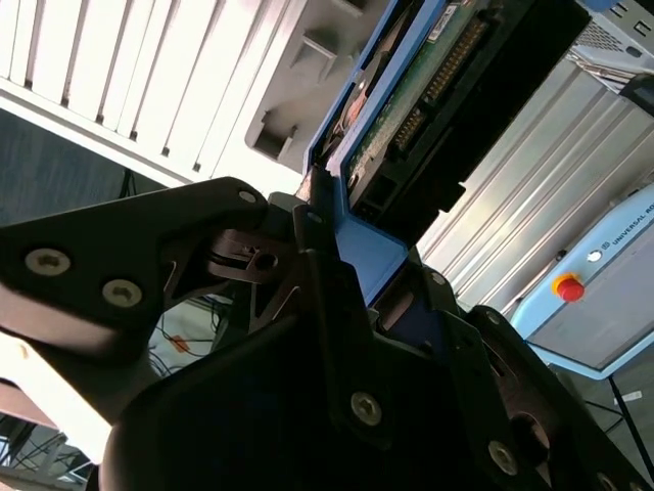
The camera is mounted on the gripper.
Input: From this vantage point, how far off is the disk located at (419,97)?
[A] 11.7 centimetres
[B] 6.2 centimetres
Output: [A]
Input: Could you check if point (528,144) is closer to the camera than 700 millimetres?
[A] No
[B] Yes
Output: [B]
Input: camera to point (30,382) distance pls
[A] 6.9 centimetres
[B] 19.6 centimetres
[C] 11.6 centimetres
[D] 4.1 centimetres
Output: [A]
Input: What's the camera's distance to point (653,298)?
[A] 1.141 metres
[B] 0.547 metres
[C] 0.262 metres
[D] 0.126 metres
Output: [B]
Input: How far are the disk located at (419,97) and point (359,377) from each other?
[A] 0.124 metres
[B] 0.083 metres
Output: [B]
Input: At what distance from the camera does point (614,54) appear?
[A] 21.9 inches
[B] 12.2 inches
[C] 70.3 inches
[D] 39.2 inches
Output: [B]
